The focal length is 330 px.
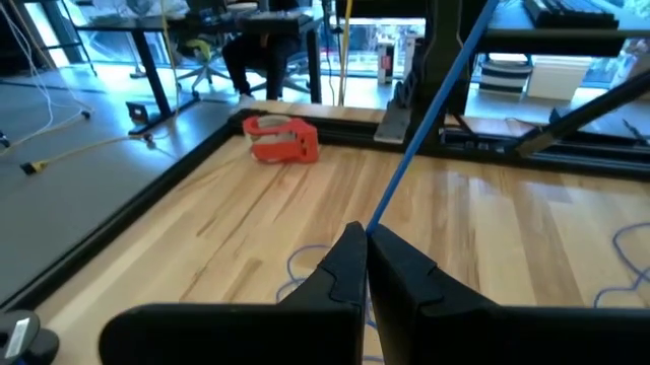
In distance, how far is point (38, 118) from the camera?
260.5 centimetres

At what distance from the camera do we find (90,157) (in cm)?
210.4

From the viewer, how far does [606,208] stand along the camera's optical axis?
1.250 ft

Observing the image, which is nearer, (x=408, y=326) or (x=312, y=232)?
(x=408, y=326)

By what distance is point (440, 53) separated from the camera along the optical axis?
44.9 centimetres

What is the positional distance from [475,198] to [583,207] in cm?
12.1

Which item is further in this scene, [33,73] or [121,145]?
[33,73]

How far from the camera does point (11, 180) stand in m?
1.935

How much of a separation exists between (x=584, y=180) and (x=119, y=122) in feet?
9.336

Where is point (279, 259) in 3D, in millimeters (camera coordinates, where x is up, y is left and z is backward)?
(-77, 51, -348)

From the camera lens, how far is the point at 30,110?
274.1cm

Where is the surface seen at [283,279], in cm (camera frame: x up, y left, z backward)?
(-9.3, 4.4, -32.7)

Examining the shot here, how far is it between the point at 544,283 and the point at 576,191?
16.8cm

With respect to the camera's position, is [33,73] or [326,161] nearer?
[326,161]

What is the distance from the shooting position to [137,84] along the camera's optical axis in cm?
308.2

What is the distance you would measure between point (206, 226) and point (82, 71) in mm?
4133

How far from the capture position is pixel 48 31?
345.2 centimetres

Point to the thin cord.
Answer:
[427, 116]
